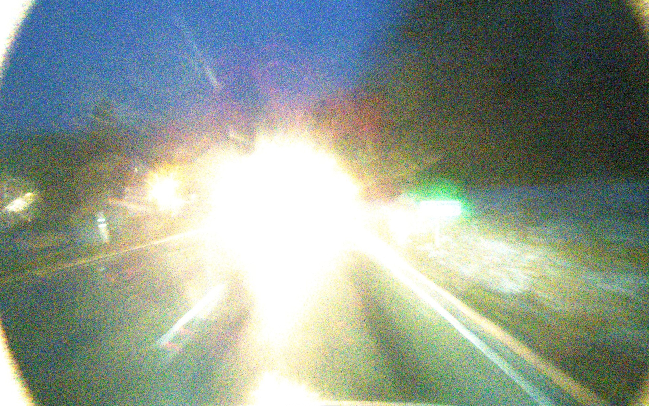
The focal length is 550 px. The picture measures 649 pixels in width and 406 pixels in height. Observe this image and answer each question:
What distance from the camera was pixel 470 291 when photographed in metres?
8.88

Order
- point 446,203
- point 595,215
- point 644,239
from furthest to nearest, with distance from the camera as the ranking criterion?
1. point 446,203
2. point 595,215
3. point 644,239

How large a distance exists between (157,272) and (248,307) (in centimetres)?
426

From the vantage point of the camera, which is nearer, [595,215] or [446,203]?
[595,215]

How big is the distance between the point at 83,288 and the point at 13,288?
4.39 ft

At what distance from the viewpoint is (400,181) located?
1567 centimetres

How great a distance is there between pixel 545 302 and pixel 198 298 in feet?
16.3

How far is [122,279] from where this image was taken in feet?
33.2

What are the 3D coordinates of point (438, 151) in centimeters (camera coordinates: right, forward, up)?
(309, 1557, 131)

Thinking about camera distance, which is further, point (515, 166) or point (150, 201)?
point (150, 201)

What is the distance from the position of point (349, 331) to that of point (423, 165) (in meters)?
9.77

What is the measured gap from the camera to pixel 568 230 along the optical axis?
378 inches

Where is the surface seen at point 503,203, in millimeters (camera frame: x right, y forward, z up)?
(4613, 14536, -101)

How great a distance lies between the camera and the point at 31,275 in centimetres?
1056

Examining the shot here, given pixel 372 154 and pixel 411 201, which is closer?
pixel 411 201

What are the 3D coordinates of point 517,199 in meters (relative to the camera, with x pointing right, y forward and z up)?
(4.84, 14.11, 0.01)

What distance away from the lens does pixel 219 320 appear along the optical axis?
7.01 m

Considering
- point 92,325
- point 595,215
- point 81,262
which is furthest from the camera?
point 81,262

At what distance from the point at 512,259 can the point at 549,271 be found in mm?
1602

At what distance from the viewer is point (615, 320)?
6286 mm

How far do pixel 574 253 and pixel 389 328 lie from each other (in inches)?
150

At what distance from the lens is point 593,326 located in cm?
642

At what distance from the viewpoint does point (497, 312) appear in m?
7.19
